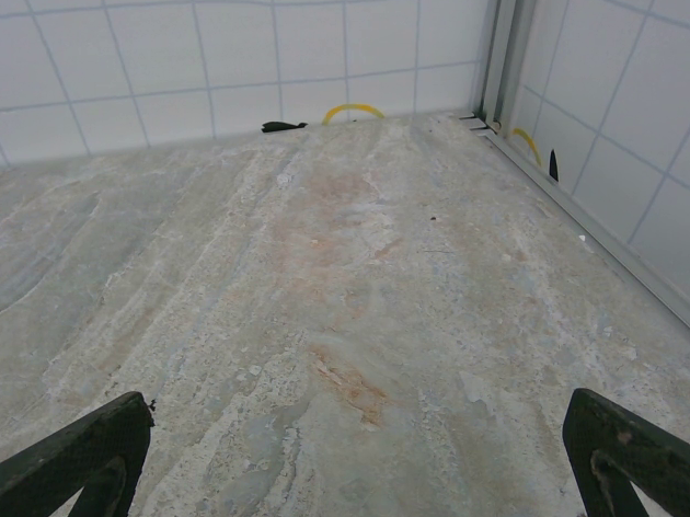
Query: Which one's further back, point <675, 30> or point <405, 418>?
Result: Point <675, 30>, I'd say.
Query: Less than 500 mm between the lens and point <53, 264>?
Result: Yes
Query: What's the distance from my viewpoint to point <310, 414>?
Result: Roughly 201 mm from the viewpoint.
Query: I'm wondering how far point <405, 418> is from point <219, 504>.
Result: It's about 87 mm.
